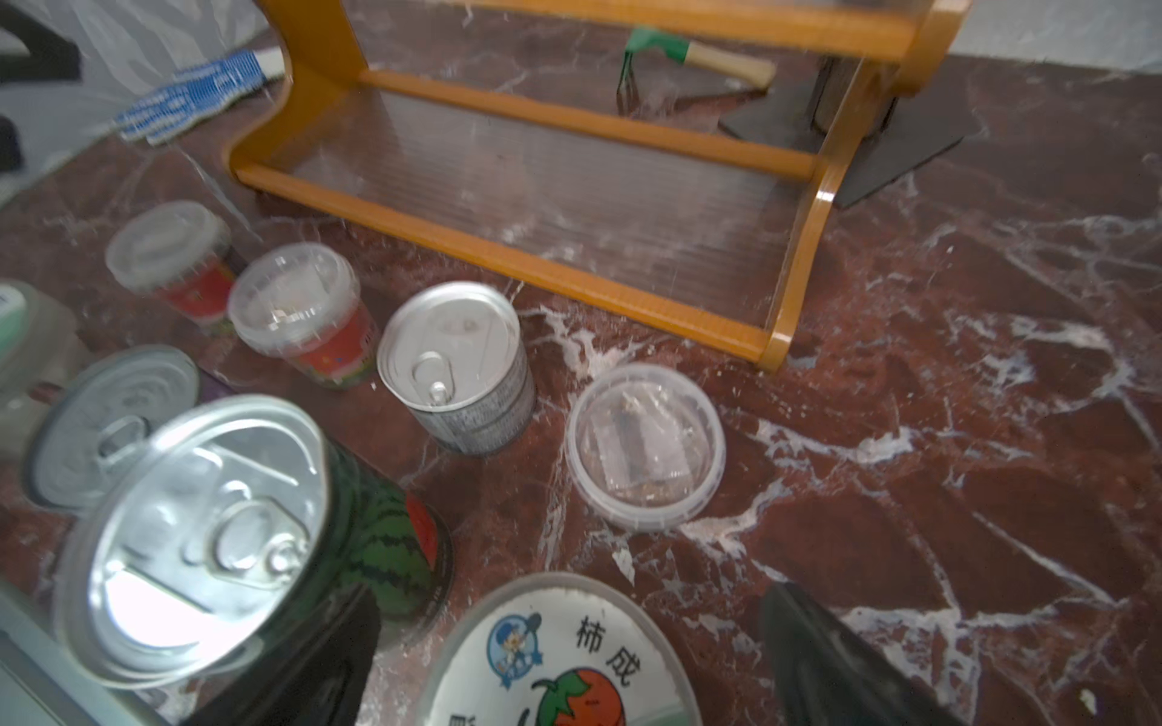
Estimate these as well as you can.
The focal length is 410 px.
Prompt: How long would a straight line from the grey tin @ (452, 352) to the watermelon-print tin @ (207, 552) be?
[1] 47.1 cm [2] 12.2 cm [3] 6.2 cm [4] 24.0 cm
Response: [2] 12.2 cm

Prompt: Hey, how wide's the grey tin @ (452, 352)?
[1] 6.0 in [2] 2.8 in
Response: [2] 2.8 in

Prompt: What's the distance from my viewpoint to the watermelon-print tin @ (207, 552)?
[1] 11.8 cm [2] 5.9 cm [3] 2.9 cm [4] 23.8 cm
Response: [1] 11.8 cm

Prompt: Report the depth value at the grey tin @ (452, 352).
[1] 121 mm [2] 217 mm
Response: [2] 217 mm

